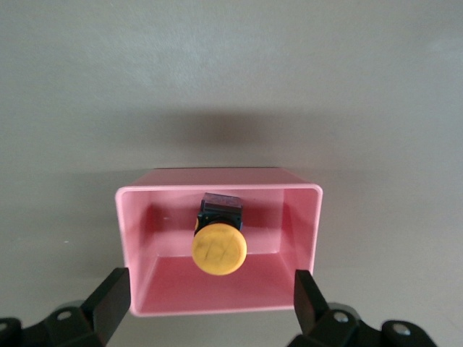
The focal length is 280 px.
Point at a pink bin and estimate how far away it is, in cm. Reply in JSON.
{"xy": [158, 207], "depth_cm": 26.7}
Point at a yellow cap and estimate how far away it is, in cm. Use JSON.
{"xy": [219, 249], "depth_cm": 19.4}
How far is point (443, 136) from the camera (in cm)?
27.4
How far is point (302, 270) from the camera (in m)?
0.142
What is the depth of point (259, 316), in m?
0.318
